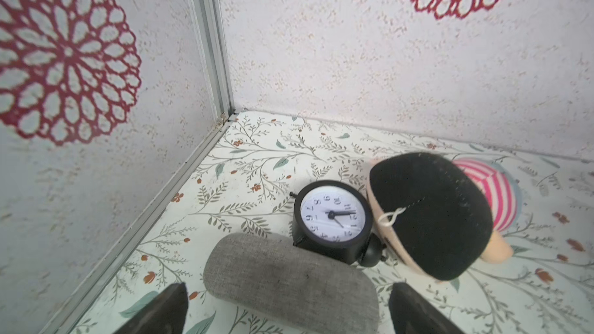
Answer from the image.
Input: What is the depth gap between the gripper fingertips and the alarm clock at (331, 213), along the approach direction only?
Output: 0.131m
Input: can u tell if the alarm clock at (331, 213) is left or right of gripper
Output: Right
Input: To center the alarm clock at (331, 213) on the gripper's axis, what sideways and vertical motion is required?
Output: 0.041m right, 0.059m down
